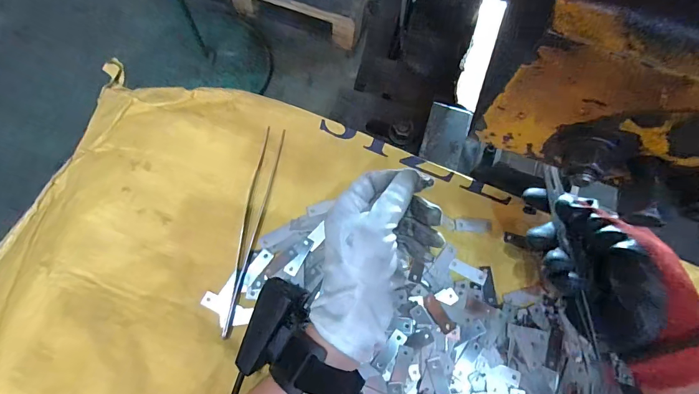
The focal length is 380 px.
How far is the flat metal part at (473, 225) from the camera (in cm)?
36.3
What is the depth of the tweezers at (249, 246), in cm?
34.3
